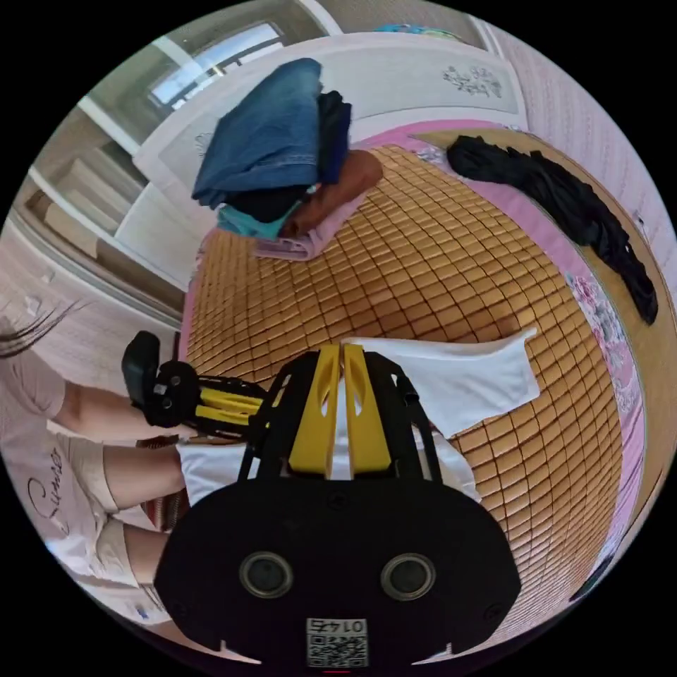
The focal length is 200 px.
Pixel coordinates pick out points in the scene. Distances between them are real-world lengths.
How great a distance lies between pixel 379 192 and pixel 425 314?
365 millimetres

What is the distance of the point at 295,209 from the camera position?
11.59 inches

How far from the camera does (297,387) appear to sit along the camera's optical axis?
0.086 metres

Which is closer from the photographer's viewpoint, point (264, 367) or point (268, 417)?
point (268, 417)

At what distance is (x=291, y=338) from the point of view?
33.8 cm

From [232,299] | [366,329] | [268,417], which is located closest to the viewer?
[268,417]

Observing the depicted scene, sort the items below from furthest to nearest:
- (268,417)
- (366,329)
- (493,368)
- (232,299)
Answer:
(232,299) → (366,329) → (493,368) → (268,417)

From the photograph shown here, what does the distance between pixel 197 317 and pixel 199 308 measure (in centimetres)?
3.5

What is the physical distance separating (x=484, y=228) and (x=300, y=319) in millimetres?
396

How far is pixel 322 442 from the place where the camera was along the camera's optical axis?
0.065 metres

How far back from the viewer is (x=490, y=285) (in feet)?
0.810

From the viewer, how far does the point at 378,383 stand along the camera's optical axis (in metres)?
0.088

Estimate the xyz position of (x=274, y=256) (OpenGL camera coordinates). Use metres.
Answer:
(-0.149, 0.208, -0.420)

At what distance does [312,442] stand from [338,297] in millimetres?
292

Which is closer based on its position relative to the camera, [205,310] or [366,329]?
[366,329]

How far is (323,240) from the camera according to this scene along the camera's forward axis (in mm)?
362

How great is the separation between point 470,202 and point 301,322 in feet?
1.472

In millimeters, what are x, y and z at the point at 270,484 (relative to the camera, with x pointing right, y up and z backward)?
(-20, -40, -47)

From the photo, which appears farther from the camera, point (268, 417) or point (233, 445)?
point (233, 445)

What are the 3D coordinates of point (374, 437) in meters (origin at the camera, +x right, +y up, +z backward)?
(0.013, -0.033, -0.066)

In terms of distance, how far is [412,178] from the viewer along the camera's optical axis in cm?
38.8

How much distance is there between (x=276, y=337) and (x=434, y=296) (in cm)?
27.9

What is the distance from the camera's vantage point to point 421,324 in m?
0.269
